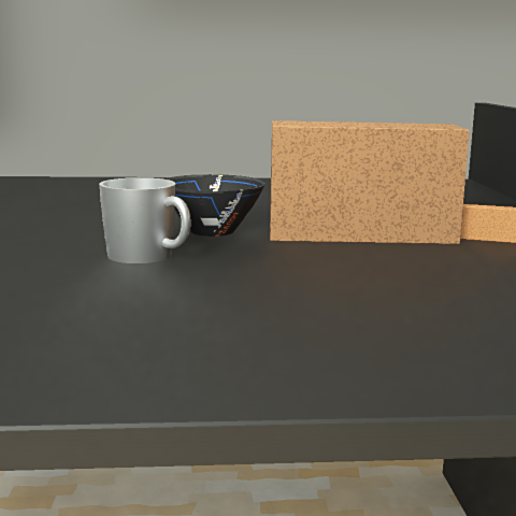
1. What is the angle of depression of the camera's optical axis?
15°
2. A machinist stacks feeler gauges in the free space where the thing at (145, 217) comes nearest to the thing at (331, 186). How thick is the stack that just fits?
13 cm
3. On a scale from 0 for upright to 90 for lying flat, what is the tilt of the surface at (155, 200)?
2°
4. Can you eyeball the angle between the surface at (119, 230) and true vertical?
5°
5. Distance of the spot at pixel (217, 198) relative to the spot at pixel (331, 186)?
14 cm
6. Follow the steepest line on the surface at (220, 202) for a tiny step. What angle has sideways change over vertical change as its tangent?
28°
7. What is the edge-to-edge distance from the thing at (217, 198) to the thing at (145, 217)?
4 cm
